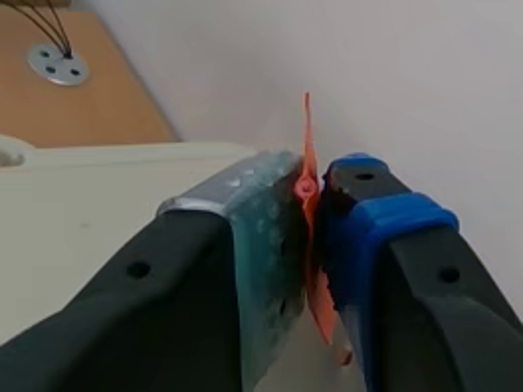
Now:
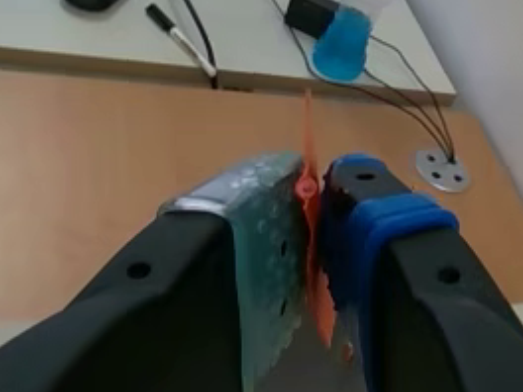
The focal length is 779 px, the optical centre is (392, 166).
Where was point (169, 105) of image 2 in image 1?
out of view
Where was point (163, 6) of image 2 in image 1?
out of view
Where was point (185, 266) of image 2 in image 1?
on the gripper
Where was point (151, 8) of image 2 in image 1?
out of view
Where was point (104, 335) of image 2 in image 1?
on the gripper
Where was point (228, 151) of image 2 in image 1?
out of view
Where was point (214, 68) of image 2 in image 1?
out of view
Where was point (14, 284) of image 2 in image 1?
out of view
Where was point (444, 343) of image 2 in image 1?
on the gripper
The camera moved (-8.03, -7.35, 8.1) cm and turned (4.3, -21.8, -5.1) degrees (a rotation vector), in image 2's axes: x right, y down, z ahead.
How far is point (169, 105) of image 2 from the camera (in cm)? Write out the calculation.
Same point in image 1: out of view, so can't triangulate
Depth by eye ≈ 85.8 cm
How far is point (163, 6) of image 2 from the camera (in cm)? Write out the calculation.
Same point in image 1: out of view, so can't triangulate
Depth by eye ≈ 96.1 cm
